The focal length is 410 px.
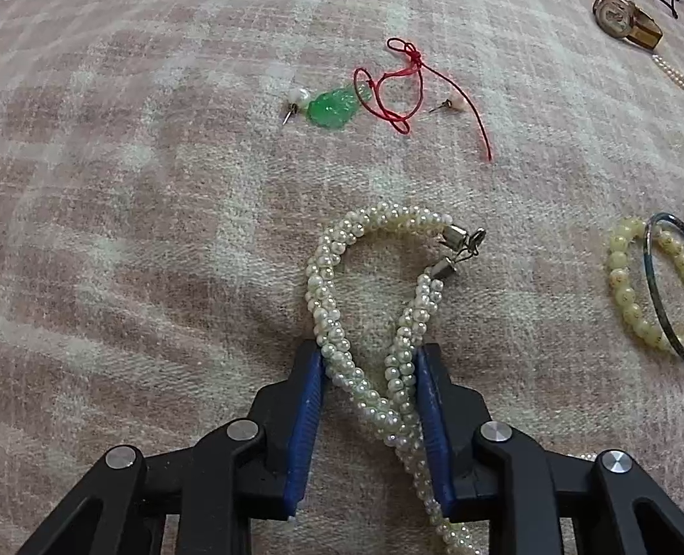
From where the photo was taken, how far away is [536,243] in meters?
0.135

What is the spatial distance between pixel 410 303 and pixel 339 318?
0.022 m

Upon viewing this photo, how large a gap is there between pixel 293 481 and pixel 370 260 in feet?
0.240

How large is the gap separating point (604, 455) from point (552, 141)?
0.137 m

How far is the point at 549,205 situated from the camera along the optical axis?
14.2 cm

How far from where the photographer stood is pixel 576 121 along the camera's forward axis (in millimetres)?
161

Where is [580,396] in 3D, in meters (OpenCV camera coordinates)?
(0.079, 0.041, 0.115)

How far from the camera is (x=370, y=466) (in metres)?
0.107

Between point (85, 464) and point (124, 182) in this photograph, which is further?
point (124, 182)

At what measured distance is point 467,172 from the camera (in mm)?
144

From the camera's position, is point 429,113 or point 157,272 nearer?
point 157,272

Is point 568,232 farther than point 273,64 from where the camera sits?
No

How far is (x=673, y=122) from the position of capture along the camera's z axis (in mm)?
173

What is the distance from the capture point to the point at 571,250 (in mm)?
135

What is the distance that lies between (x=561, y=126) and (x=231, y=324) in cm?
16.3

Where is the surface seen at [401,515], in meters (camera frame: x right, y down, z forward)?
(0.016, 0.070, 0.103)

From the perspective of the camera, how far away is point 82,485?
0.061m
